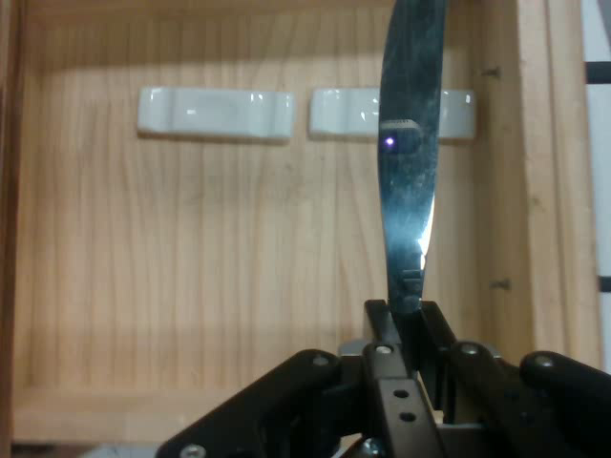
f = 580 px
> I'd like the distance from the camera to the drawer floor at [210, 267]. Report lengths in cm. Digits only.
40.3
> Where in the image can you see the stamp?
not in view
